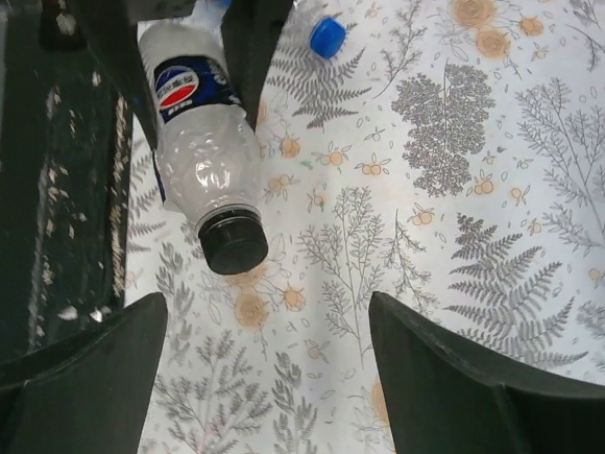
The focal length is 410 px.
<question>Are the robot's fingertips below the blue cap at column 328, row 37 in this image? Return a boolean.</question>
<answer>True</answer>
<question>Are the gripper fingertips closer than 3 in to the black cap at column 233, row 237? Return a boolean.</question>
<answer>True</answer>
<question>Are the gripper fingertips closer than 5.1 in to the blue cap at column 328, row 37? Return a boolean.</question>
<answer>False</answer>
